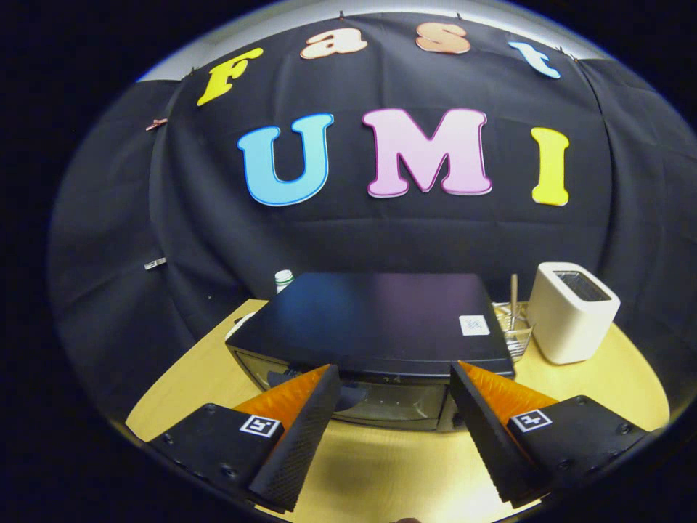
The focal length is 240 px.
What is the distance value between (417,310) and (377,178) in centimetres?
51.0

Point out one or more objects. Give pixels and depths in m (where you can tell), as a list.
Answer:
- wire basket (515, 330)
- white two-slot toaster (572, 311): 0.248 m
- green cap (284, 278)
- round wooden table (600, 392)
- black toaster oven (375, 319): 0.266 m

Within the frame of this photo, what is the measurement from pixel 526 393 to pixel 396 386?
13.2 centimetres

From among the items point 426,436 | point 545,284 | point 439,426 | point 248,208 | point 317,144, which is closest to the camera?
point 439,426

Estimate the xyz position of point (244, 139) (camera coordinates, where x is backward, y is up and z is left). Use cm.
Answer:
(-65.5, 47.3, 38.1)

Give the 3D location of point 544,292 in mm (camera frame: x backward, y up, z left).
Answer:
(-360, -70, -393)

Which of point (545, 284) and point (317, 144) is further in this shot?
point (317, 144)

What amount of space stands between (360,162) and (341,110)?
8.45 inches

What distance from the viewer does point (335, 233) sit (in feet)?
2.385

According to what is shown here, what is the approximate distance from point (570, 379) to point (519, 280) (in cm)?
50.9

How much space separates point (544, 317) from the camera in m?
0.347

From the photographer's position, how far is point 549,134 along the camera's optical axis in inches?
18.03

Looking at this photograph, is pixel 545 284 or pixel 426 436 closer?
pixel 426 436

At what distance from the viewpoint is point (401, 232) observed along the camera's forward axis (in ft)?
2.257

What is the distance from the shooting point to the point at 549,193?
54.0cm

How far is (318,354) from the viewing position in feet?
0.726

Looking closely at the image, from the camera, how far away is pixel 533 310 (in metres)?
0.408

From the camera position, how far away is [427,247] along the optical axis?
2.258ft
